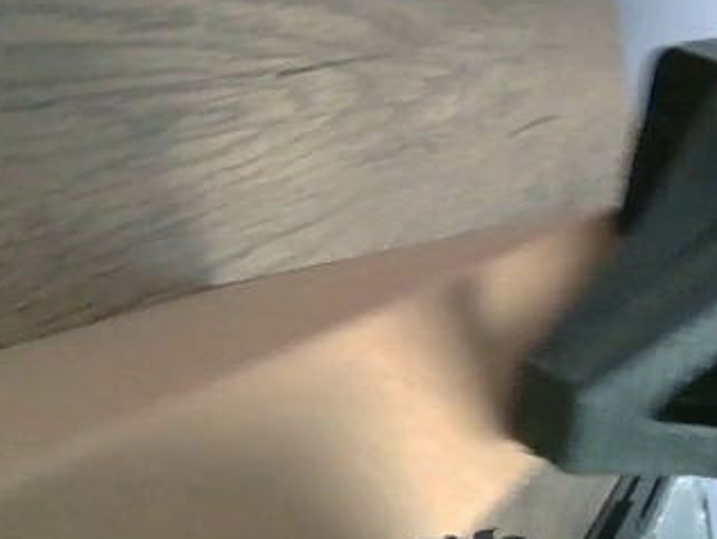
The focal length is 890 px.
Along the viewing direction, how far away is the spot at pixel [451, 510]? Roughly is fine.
Roughly 11 cm.
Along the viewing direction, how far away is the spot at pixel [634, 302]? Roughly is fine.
Roughly 12 cm.
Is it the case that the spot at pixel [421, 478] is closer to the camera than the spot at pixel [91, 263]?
Yes.
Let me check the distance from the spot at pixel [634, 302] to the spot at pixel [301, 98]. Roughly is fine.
Roughly 22 cm.
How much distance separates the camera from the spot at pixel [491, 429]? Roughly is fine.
Roughly 13 cm.
